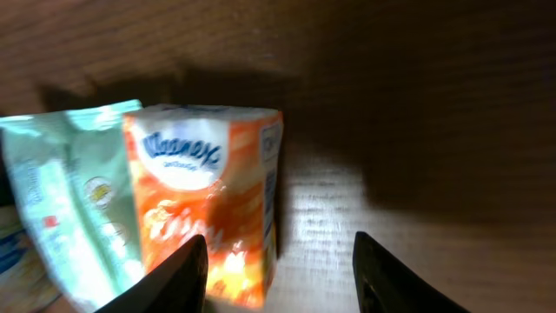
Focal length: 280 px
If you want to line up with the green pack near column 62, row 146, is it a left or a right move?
left
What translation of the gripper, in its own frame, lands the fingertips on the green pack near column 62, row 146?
9.0 centimeters to the left, then 2.5 centimeters up, then 3.6 centimeters forward
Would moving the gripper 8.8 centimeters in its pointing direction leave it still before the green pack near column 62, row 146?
nope
